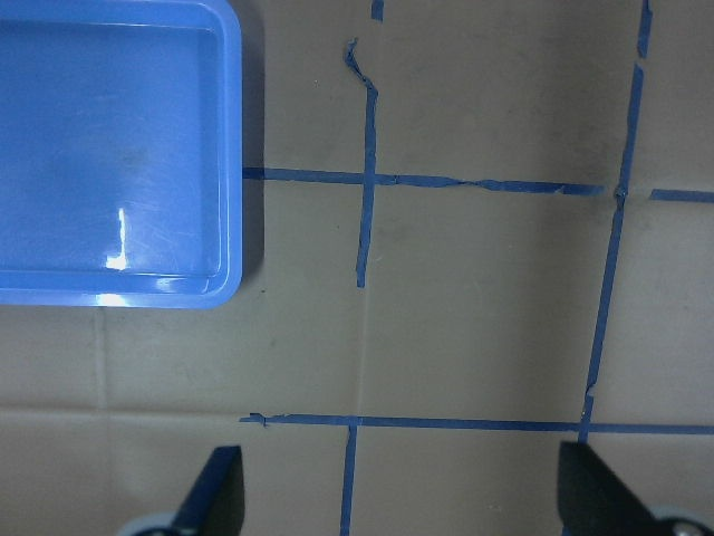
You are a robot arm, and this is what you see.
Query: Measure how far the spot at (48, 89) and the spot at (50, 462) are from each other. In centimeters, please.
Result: 35.9
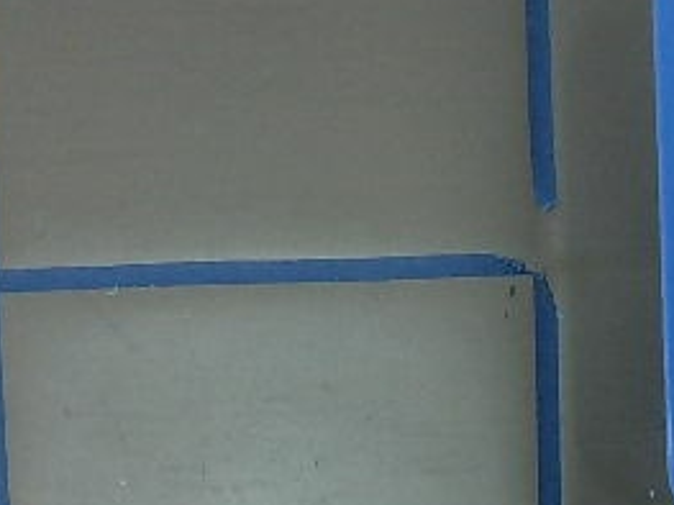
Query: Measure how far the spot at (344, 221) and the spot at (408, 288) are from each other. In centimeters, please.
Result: 4.0
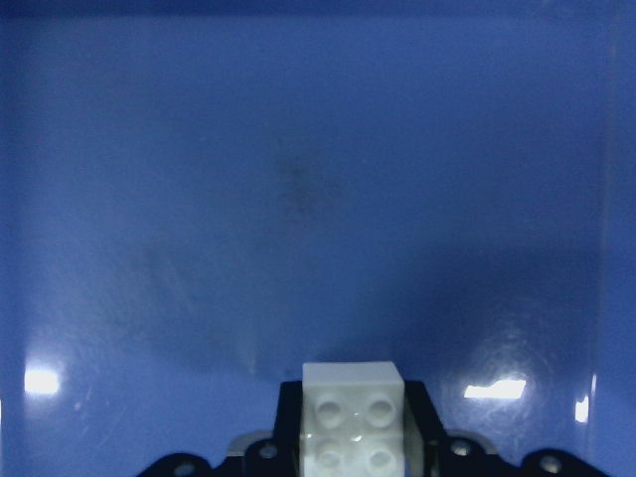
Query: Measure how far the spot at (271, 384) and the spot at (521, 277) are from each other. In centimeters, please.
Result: 9.7
